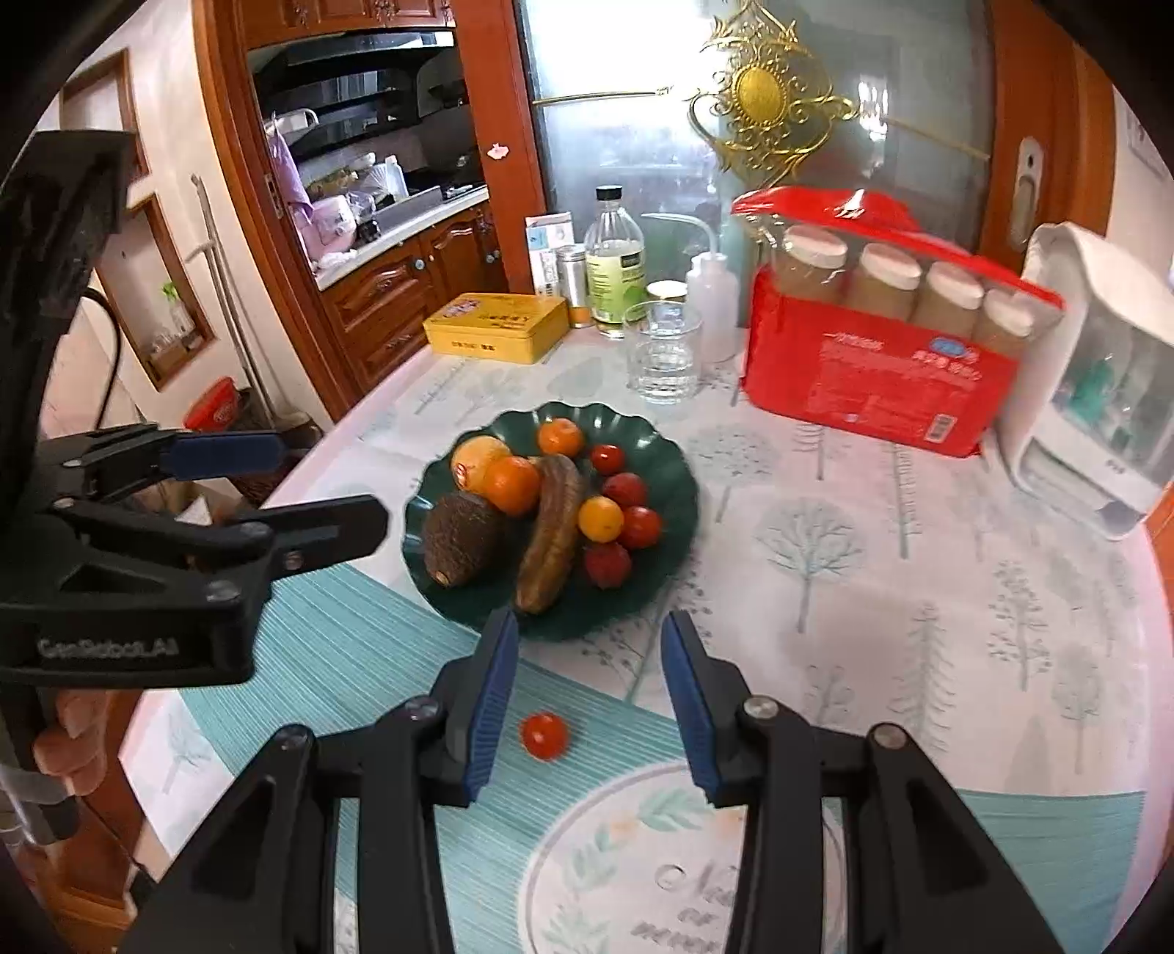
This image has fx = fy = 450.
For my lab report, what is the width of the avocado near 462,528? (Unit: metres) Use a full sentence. Measured across, the avocado near 462,528 comes to 0.056 metres.
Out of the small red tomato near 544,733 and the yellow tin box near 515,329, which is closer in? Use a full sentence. The small red tomato near 544,733 and the yellow tin box near 515,329 differ in depth, and the closer of them is the small red tomato.
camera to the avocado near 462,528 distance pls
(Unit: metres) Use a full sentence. Seen from the camera, the avocado near 462,528 lies at a depth of 0.305 metres.
